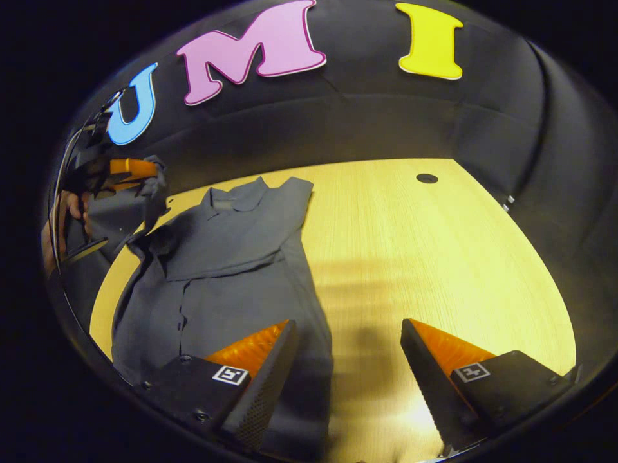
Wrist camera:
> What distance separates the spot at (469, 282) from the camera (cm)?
Roughly 20.5 centimeters.
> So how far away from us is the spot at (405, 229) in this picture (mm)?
315 millimeters, roughly.
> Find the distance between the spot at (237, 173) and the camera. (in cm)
I'd estimate 62.1 centimeters.
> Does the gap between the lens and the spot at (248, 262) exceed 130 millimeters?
Yes.
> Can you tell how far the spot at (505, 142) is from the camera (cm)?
Its depth is about 33.6 centimeters.
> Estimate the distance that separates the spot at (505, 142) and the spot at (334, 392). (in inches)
The distance is about 29.7 inches.
